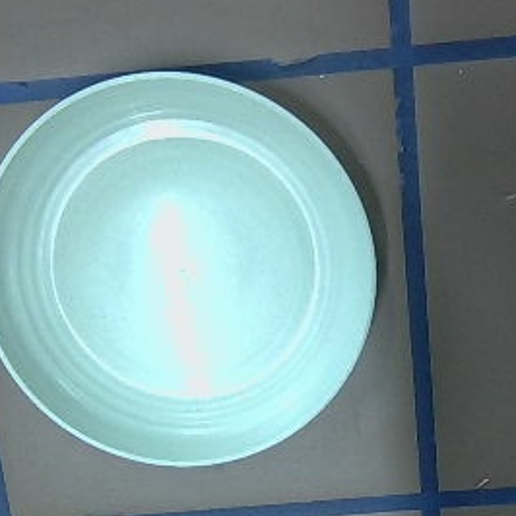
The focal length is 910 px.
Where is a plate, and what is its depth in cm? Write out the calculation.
Pixel: (175, 258)
Edge pixels: (175, 72), (175, 464)
Size in the image = 464 - 72 = 392 px
Real size: about 19.7 cm
Distance from the camera = focal length * real size / size in the image = 910 * 19.7 / 392 = 45.7 cm
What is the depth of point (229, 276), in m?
0.462
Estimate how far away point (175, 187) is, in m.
0.451
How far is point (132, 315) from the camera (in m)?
0.467
